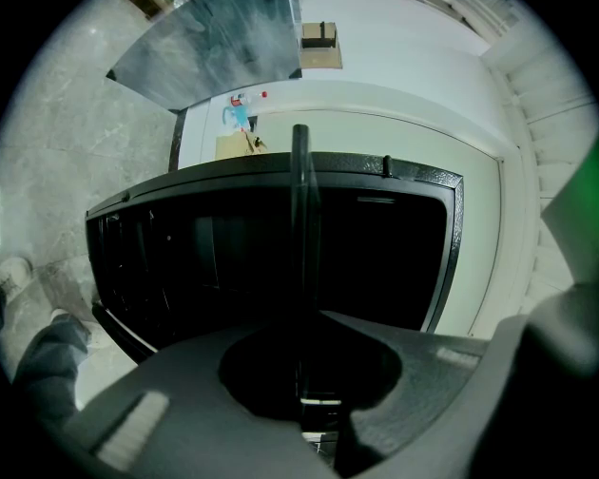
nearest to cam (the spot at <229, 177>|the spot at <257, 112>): the spot at <229, 177>
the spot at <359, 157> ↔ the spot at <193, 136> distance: 0.88 metres
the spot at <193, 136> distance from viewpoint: 0.55 metres
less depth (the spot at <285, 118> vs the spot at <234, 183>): the spot at <234, 183>
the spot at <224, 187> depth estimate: 0.13 metres
